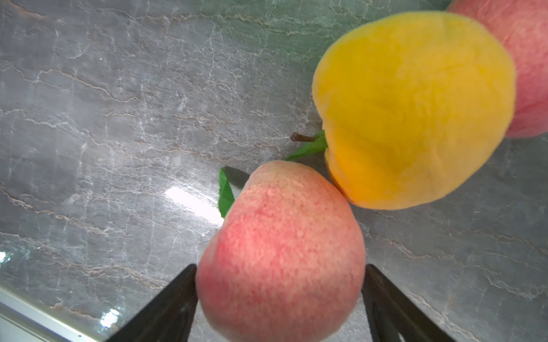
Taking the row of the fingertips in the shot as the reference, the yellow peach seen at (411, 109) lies above it.
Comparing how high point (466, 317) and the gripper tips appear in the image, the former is lower.
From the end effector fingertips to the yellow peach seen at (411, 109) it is 87 mm.
